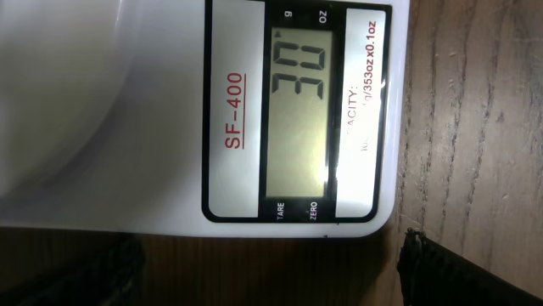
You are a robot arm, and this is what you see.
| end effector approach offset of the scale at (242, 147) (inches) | 0.3 |
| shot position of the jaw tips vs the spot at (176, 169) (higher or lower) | lower |
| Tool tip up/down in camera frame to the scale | up |
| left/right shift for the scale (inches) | 0.3 to the left |
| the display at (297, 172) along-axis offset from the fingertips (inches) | 0.2 |
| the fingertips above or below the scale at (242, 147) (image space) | below |
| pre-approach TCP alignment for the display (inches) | 0.3 to the right, 1.1 up |
